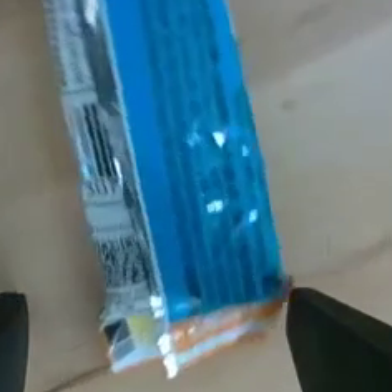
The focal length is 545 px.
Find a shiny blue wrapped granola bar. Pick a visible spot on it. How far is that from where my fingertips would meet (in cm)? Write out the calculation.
Where the fingertips would meet: pixel (172, 320), depth ≈ 10.9 cm
Shiny blue wrapped granola bar: pixel (163, 163), depth ≈ 8.7 cm
Forward = object depth - fingertip depth = 8.7 - 10.9 = -2.2 cm
Right of the fingertips ≈ -0.4 cm
Down from the fingertips ≈ -2.9 cm
Straight-line distance = sqrt(forward^2 + right^2 + down^2) = sqrt((-2.2)^2 + (-0.4)^2 + (-2.9)^2) = 3.7 cm
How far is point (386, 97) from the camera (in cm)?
11.3
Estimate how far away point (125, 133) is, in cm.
8.5
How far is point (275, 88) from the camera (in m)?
0.109
